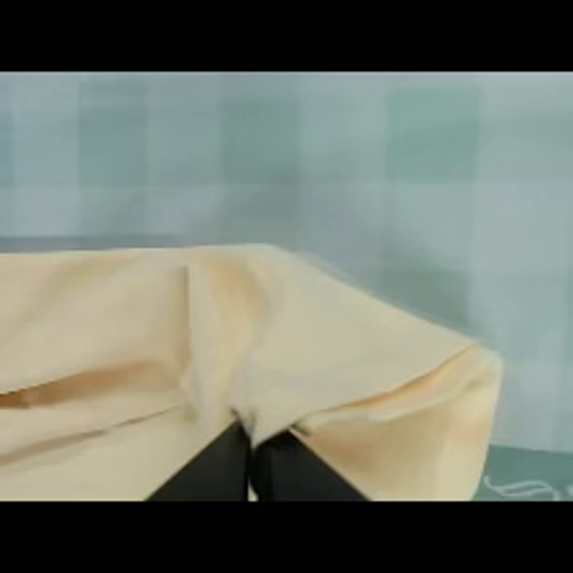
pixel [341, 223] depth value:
28 cm
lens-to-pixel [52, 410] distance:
29 cm
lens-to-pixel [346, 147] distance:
27 cm
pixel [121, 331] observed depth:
28 cm
